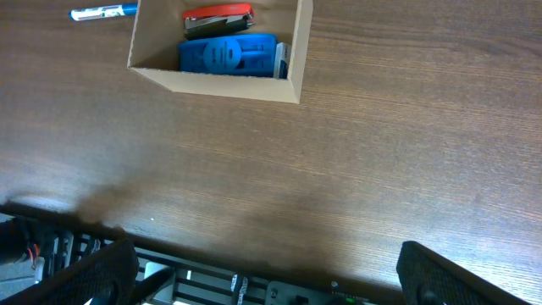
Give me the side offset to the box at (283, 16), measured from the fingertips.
Best guess: 1.8 cm to the right.

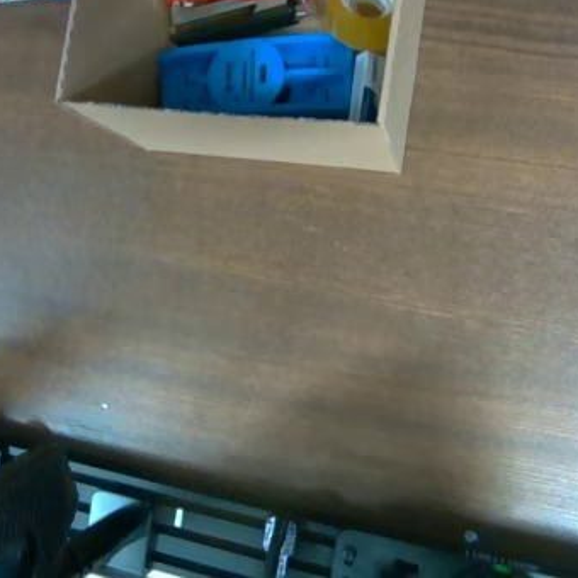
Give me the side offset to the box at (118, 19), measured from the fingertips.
Best guess: 14.7 cm to the left.

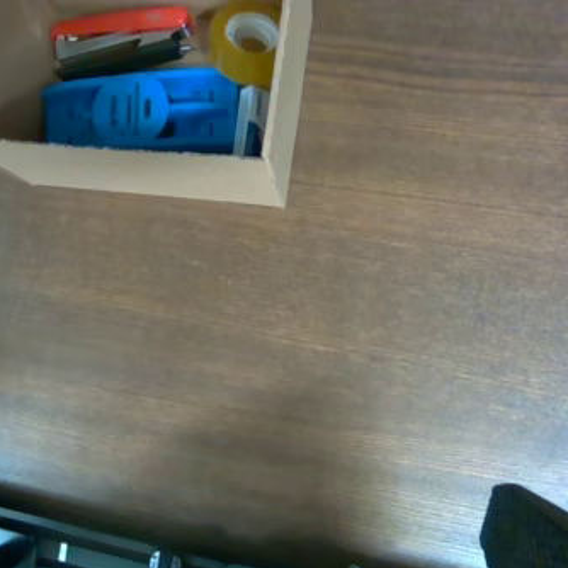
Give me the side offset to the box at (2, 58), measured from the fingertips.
Best guess: 14.7 cm to the left.

